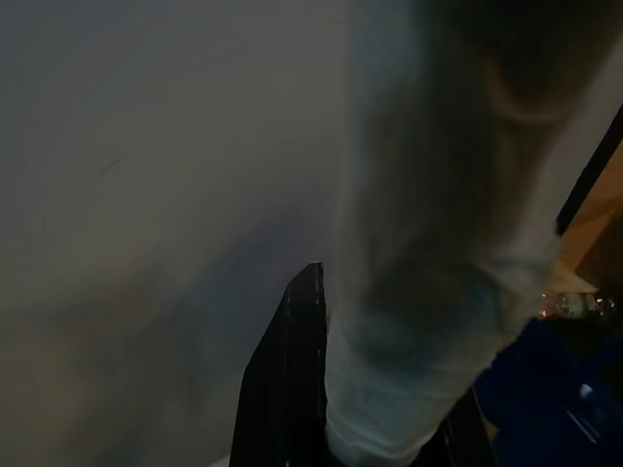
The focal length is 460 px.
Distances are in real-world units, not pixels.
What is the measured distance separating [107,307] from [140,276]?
35 mm

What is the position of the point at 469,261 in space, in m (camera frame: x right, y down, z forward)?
(0.020, 0.004, 0.057)

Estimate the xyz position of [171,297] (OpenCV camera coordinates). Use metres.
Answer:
(-0.111, 0.051, 0.363)

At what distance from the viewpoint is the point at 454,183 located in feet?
0.172

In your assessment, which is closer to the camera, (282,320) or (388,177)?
(388,177)

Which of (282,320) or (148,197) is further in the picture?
(148,197)

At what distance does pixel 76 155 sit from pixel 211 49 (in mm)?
100

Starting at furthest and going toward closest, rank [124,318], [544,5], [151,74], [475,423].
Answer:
[124,318] > [151,74] > [475,423] > [544,5]

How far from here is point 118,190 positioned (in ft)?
0.949

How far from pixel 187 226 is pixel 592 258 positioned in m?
0.885

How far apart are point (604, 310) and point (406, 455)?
98.7 cm

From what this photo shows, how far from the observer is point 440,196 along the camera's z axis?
0.176 feet

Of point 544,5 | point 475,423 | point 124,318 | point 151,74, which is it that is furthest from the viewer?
point 124,318

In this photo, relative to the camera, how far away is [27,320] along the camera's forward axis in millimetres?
315

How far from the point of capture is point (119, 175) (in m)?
0.284

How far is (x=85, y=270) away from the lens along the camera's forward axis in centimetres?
31.3

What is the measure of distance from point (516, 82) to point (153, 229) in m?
0.303

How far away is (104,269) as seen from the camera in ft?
1.049

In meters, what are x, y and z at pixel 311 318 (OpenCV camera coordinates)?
(0.000, 0.014, 0.077)

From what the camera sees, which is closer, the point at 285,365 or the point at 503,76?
the point at 503,76

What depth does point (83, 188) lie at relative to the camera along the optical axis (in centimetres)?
27.8

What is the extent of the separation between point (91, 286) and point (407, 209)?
317 mm

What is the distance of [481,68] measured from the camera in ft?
0.149
